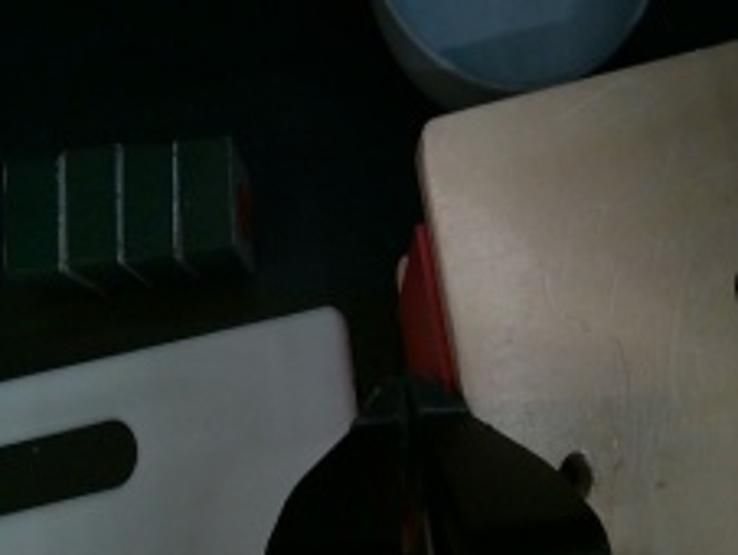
### open gripper how much for the dark green block at (213, 177)?
Around 24 mm

### The dark green block at (213, 177) — depth?
Around 204 mm

